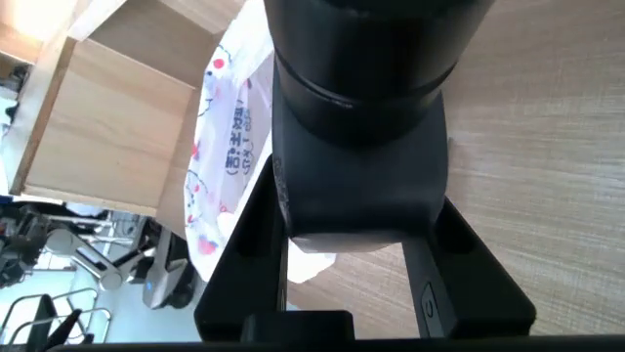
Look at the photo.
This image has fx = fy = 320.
Q1. Compared with point <80, 18>, is point <180, 291> closer to the camera? True or false?
A1. False

Q2. I want to know how far point <548, 120> is from the camera.
A2. Roughly 26.6 centimeters

Q3. In three-dimensional space, how far apart are point <80, 18> and point <548, 120>?
A3. Roughly 70.6 centimeters

Q4. Is point <193, 290> out past 400 centimeters from the camera? True or false?
A4. False

